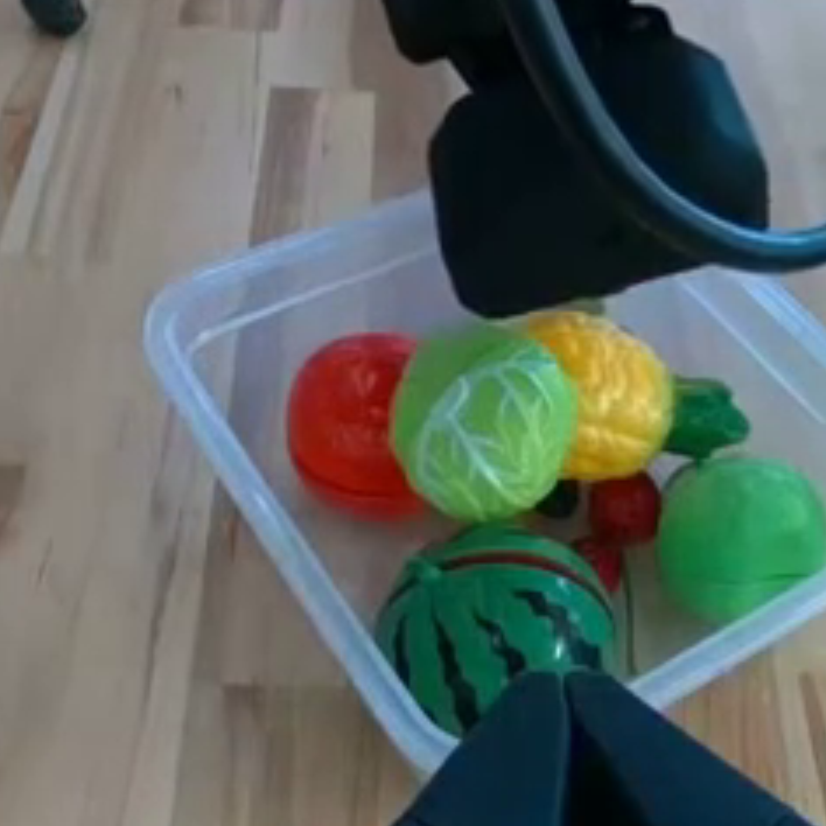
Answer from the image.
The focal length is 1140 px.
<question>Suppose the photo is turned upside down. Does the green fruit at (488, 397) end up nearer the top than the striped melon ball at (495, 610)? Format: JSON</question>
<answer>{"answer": "no"}</answer>
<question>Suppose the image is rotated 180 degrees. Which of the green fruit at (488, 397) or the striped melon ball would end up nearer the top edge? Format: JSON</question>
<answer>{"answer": "the striped melon ball"}</answer>
